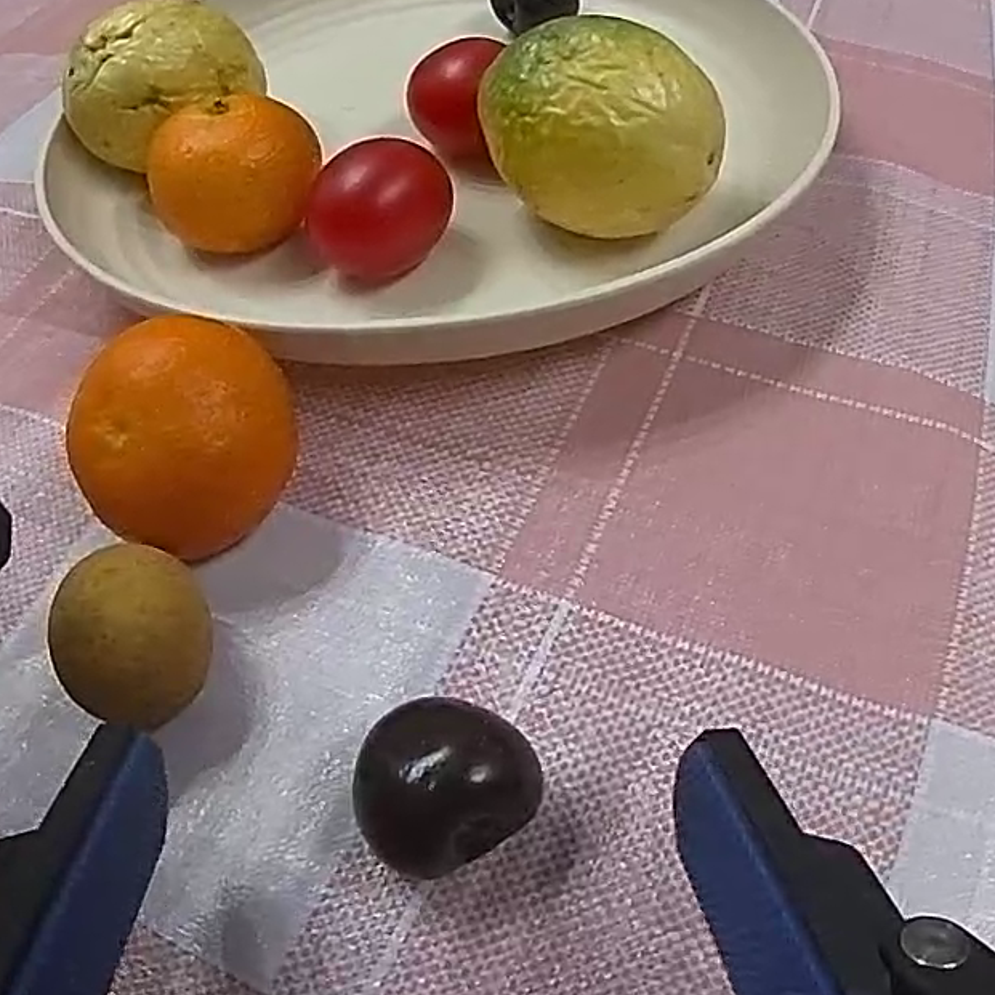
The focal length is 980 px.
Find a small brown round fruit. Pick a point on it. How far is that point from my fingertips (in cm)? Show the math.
Where the fingertips would meet: pixel (424, 779), depth ≈ 12.9 cm
Small brown round fruit: pixel (132, 635), depth ≈ 14.2 cm
Ahead = object depth - fingertip depth = 14.2 - 12.9 = 1.3 cm
Right of the fingertips ≈ -4.4 cm
Down from the fingertips ≈ -1.8 cm
Total distance = √(ahead² + right² + down²) = √(1.3² + (-4.4)² + (-1.8)²) = 4.9 cm
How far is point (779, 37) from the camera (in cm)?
23.2
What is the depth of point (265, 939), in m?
0.133
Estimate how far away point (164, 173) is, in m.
0.211
